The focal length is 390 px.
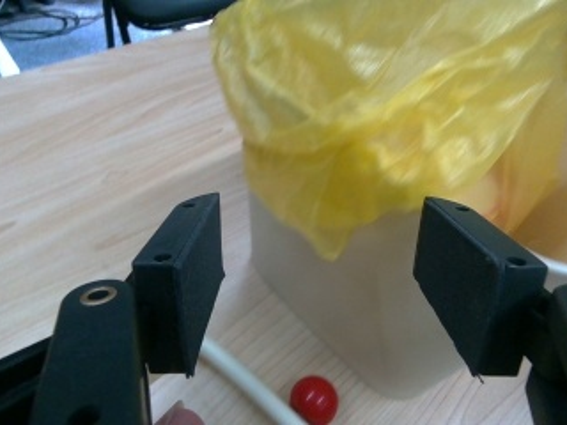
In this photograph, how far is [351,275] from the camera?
171 mm

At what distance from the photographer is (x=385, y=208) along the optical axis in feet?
0.35

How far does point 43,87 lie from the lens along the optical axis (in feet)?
1.22

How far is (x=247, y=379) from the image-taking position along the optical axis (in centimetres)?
19.3

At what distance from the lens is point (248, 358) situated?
0.22 m

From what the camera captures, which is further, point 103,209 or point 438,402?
point 103,209

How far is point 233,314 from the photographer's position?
0.770ft

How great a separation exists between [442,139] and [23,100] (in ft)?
1.27

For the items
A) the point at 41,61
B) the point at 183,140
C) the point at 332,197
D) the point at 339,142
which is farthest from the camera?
the point at 41,61

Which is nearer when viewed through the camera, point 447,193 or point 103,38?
point 447,193

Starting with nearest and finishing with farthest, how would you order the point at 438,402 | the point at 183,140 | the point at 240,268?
the point at 438,402 < the point at 240,268 < the point at 183,140

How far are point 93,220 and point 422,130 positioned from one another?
241 millimetres

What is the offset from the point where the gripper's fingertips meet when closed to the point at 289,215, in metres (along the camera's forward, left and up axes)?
(0.020, 0.008, 0.007)

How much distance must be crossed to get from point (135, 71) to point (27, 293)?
26.0 cm

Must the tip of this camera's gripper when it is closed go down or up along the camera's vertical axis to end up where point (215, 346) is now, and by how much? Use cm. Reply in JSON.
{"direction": "down", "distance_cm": 6.3}

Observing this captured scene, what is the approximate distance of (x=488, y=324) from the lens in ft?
0.23

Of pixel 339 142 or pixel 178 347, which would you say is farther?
pixel 339 142

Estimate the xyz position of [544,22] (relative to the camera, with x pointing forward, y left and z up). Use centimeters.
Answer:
(13.4, -9.2, 6.7)

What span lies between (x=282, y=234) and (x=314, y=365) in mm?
78

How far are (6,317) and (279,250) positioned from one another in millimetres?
163

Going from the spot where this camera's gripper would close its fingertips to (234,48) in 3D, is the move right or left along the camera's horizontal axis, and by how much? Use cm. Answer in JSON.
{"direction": "left", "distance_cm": 2.8}

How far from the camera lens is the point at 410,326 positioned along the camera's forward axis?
0.17m

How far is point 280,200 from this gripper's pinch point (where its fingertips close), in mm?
27

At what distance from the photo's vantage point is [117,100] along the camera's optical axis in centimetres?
36.8

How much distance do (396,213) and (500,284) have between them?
2.09 inches

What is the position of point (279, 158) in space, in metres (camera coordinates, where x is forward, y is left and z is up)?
(0.126, 0.001, 0.018)

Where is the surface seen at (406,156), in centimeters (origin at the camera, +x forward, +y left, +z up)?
(10.5, -3.4, 1.5)
